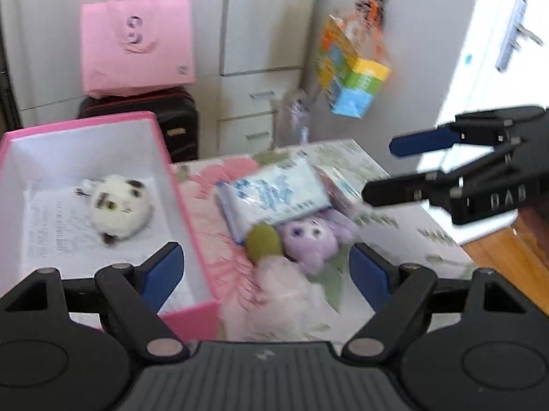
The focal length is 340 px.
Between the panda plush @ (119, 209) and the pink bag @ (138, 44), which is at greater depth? the pink bag
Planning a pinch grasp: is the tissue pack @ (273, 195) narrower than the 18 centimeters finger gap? yes
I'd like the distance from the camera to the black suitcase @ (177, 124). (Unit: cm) 92.8 centimeters
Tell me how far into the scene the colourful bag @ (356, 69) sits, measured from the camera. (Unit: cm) 86.1 centimeters
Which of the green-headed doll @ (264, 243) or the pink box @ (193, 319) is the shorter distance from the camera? the pink box
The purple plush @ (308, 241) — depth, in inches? 15.0 inches
